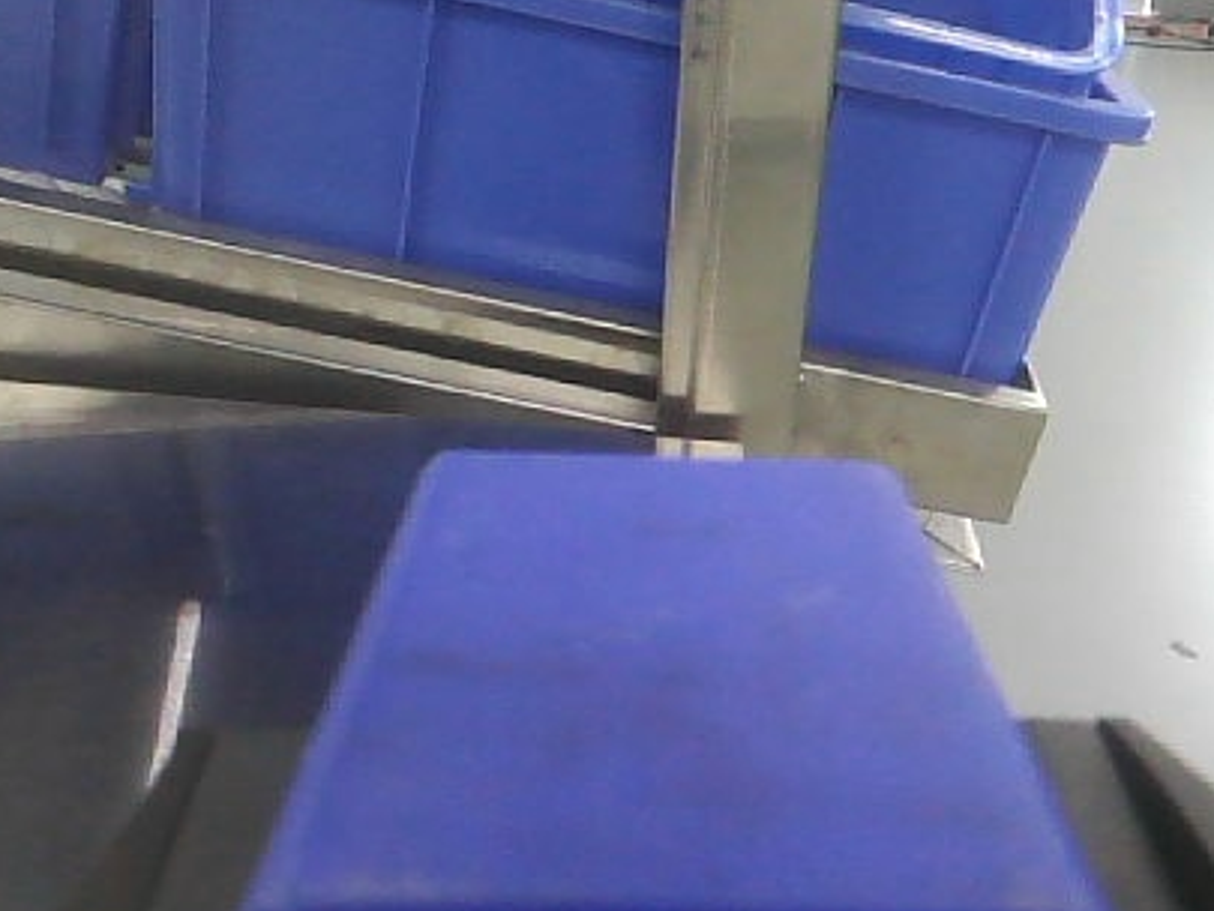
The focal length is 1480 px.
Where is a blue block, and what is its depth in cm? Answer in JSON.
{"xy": [672, 876], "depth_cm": 7.2}
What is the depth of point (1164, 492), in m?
2.126
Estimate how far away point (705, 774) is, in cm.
8.0
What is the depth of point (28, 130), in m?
0.760
